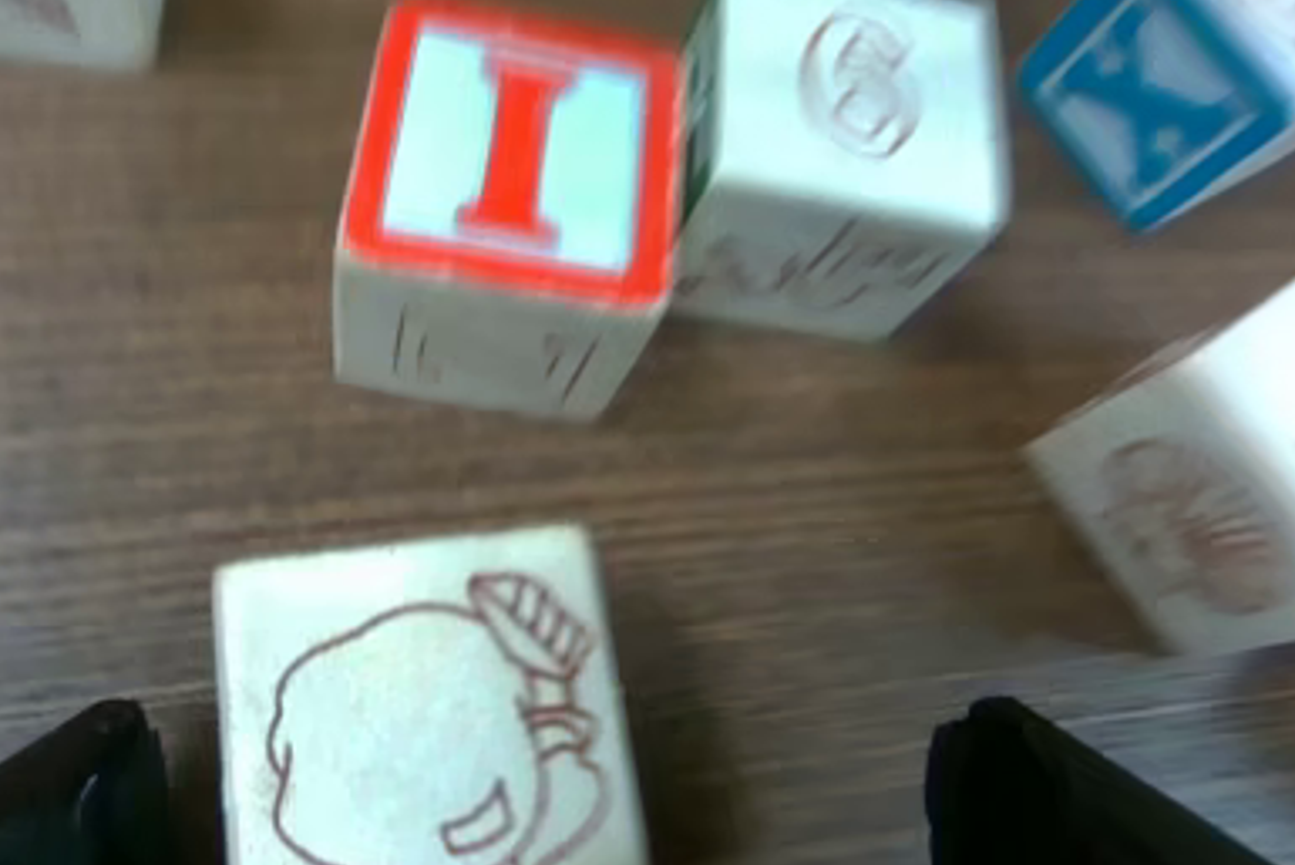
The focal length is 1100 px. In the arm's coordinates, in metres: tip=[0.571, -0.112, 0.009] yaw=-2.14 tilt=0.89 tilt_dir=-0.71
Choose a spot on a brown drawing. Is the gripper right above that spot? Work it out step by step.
Brown drawing: at (442, 796)
Where the gripper would land: (555, 759)
Error right in the picture ~ -0.011 m
Error up in the picture ~ -0.003 m
Picture right, in the arm's axes = (cos(yaw), sin(yaw)) = (cos(-2.14), sin(-2.14)) = (-0.539, -0.842)
Picture up, in the arm's axes = (-sin(yaw), cos(yaw)) = (0.842, -0.539)
Move = error right * picture right + error up * picture up = -0.011 * (-0.539, -0.842) + (-0.003) * (0.842, -0.539) = (0.003, 0.011) m
Target = tip + move = (0.571, -0.112) + (0.003, 0.011) = (0.574, -0.101) m
Length of the move = sqrt(0.003**2 + 0.011**2) = 0.011 m
Lined up (within 0.02 m)? 0.011 < 0.02, so yes
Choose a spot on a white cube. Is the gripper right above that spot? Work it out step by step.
White cube: at (845, 163)
Where the gripper would land: (555, 759)
Error right in the picture ~ 0.026 m
Error up in the picture ~ 0.056 m
Picture right, in the arm's axes = (cos(yaw), sin(yaw)) = (cos(-2.14), sin(-2.14)) = (-0.539, -0.842)
Picture up, in the arm's axes = (-sin(yaw), cos(yaw)) = (0.842, -0.539)
Move = error right * picture right + error up * picture up = 0.026 * (-0.539, -0.842) + 0.056 * (0.842, -0.539) = (0.033, -0.052) m
Target = tip + move = (0.571, -0.112) + (0.033, -0.052) = (0.604, -0.164) m
Length of the move = sqrt(0.033**2 + (-0.052)**2) = 0.062 m
Lined up (within 0.02 m)? 0.062 >= 0.02, so no
